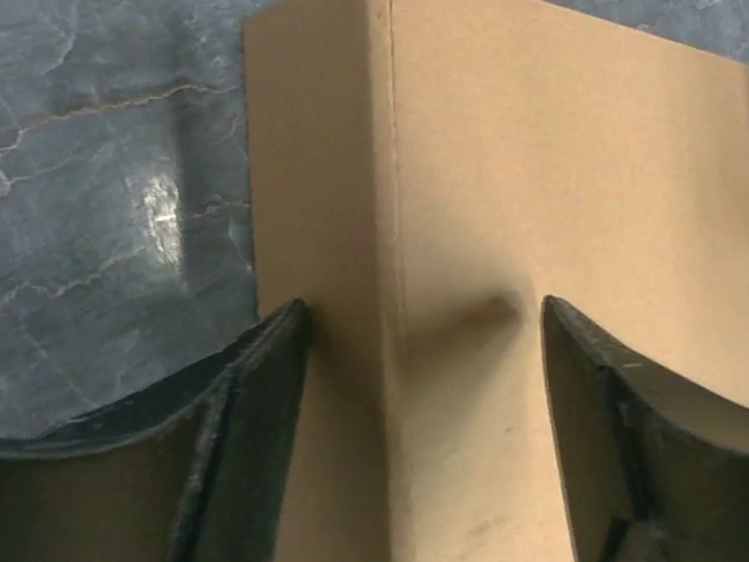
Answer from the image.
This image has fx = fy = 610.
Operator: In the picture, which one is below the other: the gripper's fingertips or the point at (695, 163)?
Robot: the gripper's fingertips
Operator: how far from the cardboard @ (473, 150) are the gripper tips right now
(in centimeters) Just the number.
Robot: 4.1
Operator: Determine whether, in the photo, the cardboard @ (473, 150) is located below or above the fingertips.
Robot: above
